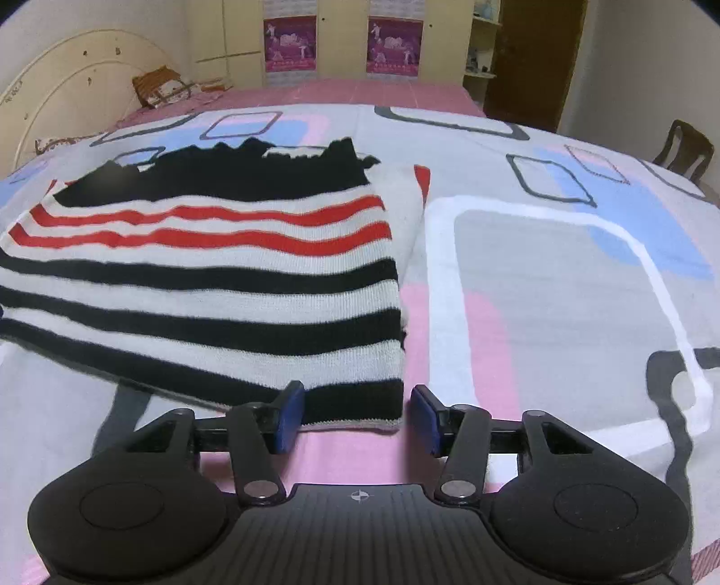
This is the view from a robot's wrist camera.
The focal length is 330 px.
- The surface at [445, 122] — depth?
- 45.6 centimeters
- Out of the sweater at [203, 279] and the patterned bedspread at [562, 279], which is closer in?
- the sweater
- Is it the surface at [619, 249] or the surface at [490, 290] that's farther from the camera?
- the surface at [619, 249]
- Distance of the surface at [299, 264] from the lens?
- 20.7 centimeters
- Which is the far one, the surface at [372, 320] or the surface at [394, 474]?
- the surface at [372, 320]
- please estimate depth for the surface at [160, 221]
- 22.8 centimeters
